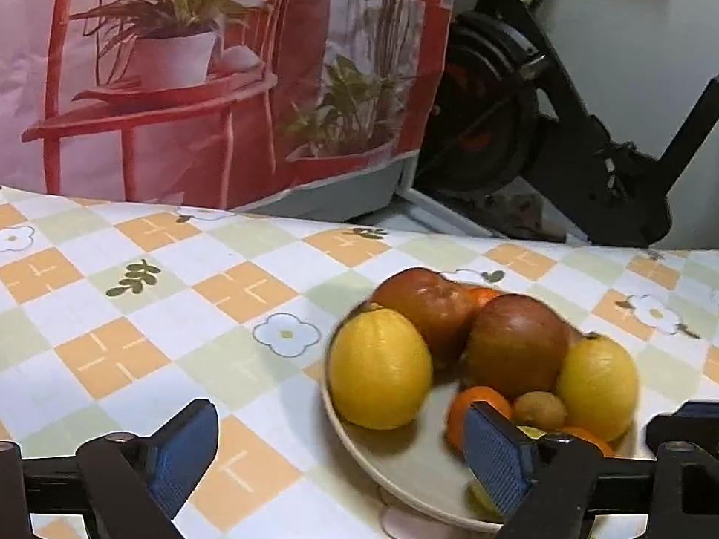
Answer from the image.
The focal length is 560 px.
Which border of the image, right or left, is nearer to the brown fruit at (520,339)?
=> right
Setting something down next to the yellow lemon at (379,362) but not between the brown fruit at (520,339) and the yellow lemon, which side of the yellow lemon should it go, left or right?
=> left
